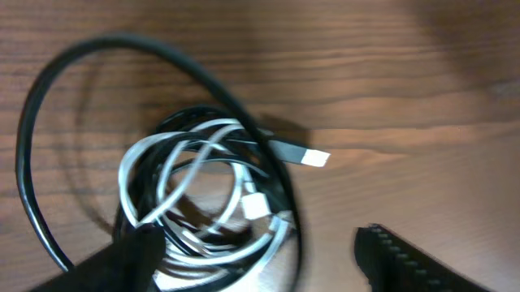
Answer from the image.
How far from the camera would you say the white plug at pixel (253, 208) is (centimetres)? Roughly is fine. 16 centimetres
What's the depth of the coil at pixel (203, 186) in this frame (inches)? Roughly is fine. 7 inches
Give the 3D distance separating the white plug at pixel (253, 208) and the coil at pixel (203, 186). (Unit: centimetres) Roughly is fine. 4 centimetres
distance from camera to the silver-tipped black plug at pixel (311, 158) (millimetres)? 190 millimetres
